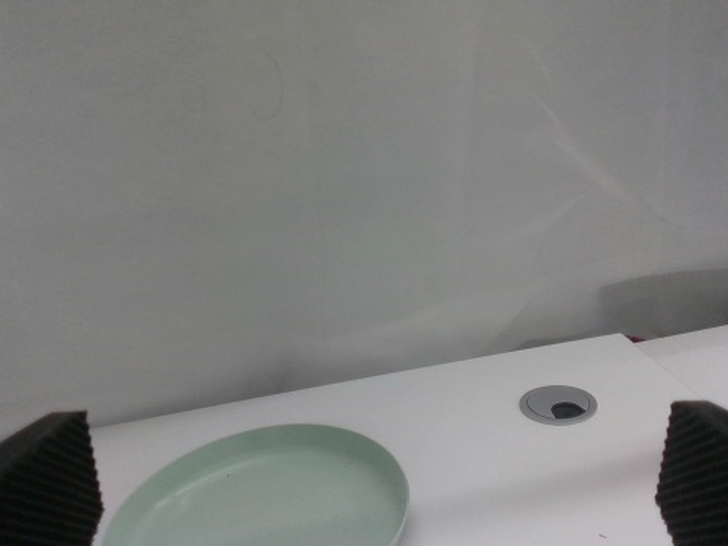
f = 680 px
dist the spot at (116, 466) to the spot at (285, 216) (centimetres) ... 23.9
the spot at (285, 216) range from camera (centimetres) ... 57.6
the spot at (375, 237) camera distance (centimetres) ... 60.0
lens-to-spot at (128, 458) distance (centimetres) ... 53.2
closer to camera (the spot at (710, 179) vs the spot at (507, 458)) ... spot at (507, 458)
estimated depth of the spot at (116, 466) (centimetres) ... 52.4
